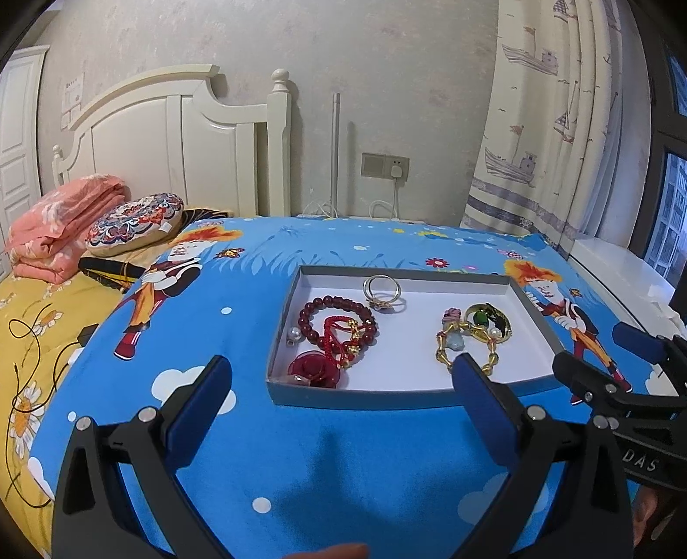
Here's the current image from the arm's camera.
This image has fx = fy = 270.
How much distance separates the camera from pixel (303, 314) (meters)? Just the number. 0.278
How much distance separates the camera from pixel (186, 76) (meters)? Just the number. 0.658
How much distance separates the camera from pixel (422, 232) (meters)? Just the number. 0.512
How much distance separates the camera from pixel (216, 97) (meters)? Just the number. 0.775
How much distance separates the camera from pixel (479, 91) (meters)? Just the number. 0.734
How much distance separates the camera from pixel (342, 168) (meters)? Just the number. 0.937
